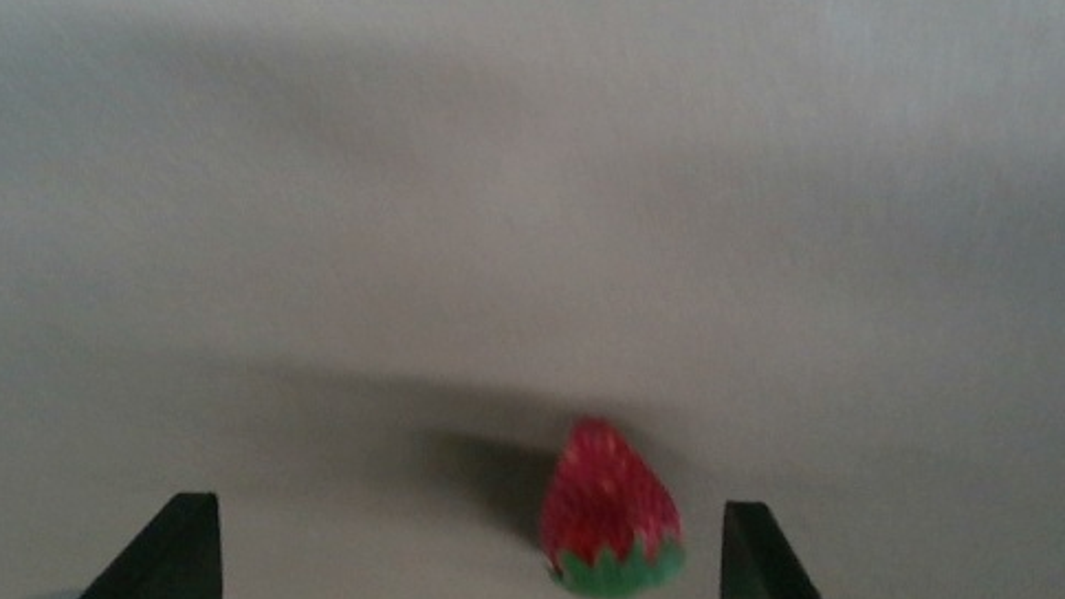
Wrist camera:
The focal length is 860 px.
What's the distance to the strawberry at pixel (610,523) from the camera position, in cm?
About 18.0 centimeters
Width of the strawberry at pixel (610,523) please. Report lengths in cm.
About 2.8 centimeters
